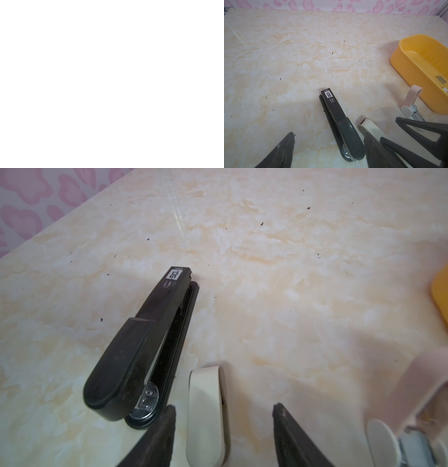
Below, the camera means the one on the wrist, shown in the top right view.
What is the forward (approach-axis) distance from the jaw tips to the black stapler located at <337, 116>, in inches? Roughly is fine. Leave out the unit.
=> 3
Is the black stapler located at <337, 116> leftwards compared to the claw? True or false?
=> False.
